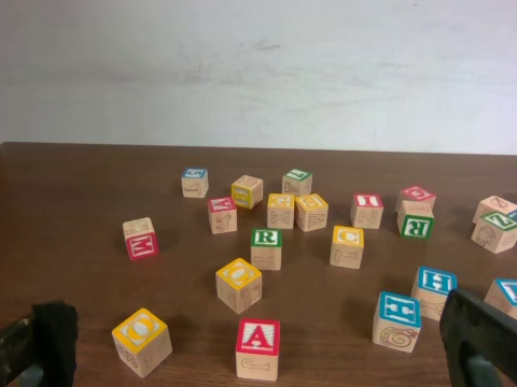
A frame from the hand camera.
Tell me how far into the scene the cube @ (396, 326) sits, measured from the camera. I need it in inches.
10.3
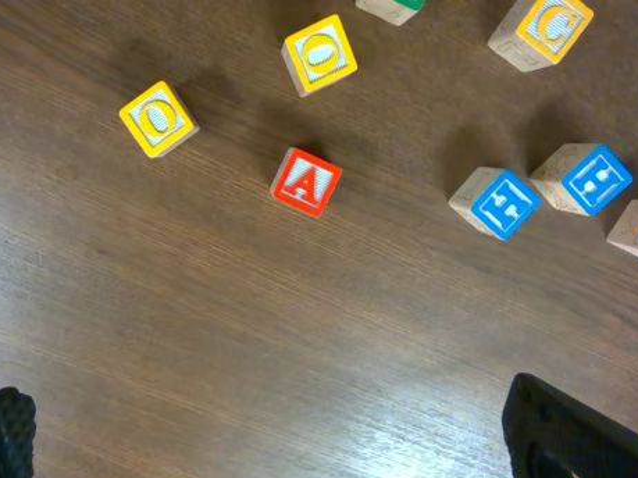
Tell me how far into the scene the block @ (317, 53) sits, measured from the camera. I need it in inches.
9.3
